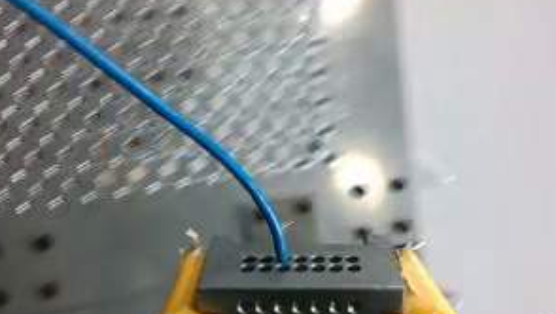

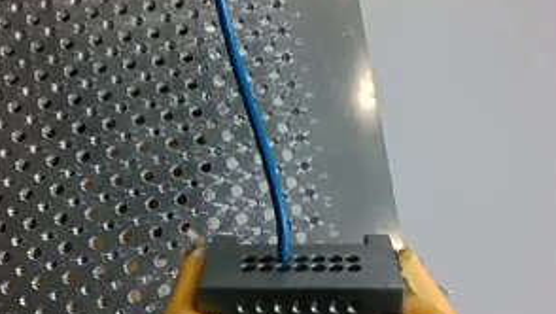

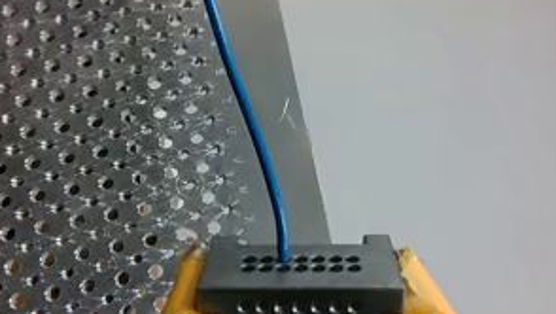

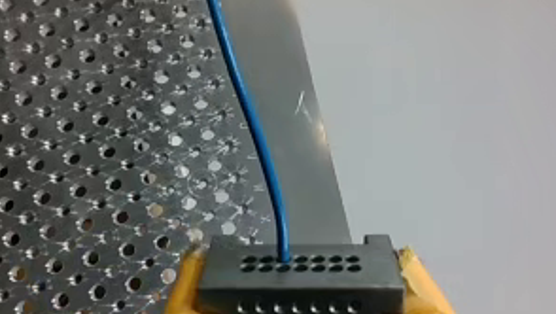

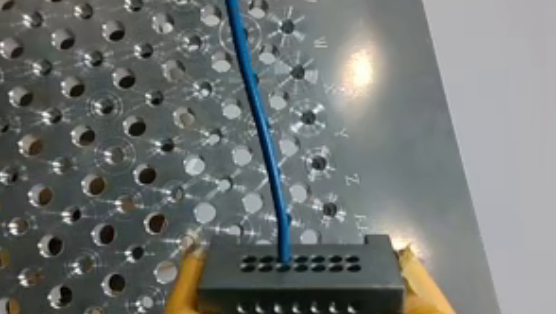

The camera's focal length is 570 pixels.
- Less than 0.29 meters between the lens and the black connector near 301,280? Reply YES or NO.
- YES.
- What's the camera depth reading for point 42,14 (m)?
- About 0.236 meters.
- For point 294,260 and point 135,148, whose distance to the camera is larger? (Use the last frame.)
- Point 135,148.
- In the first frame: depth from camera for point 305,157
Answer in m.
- About 0.396 meters.
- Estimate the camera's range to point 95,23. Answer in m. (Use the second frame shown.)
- About 0.412 meters.
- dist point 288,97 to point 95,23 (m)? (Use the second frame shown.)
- About 0.145 meters.
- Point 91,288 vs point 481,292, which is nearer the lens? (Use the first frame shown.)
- Point 91,288.
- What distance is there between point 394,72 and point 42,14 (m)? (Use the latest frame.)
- About 0.147 meters.
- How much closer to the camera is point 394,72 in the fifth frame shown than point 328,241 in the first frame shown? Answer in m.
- 0.149 meters.
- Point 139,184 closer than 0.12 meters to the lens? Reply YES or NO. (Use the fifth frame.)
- NO.
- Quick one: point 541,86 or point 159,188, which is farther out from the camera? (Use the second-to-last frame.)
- Point 541,86.
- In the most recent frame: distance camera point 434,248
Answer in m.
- About 0.239 meters.
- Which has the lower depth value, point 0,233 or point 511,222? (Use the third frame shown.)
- Point 0,233.
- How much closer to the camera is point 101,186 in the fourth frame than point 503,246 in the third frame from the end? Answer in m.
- 0.056 meters.
